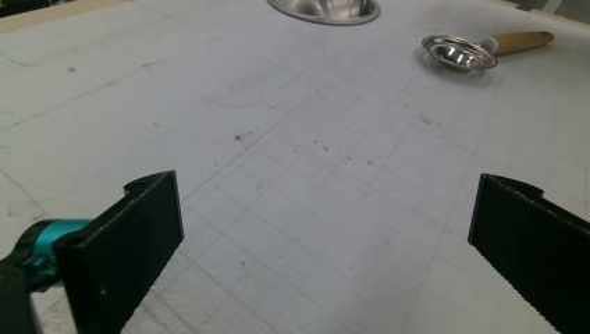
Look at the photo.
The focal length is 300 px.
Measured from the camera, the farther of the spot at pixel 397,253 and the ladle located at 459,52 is the ladle located at 459,52.
